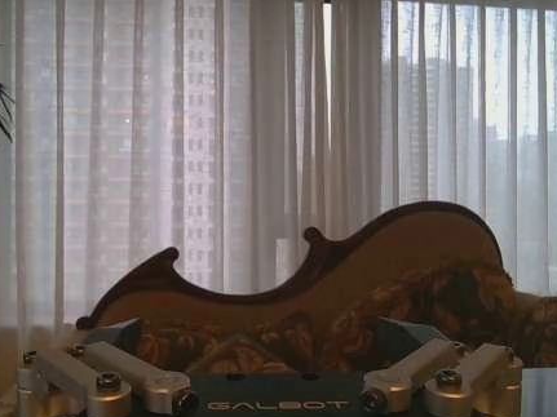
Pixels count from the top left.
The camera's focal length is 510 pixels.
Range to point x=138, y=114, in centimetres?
248.2 centimetres
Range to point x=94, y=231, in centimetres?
243.2 centimetres
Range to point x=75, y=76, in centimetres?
241.9 centimetres
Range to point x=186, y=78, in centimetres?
253.6 centimetres
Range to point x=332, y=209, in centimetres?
270.8 centimetres
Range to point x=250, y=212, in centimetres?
260.3 centimetres
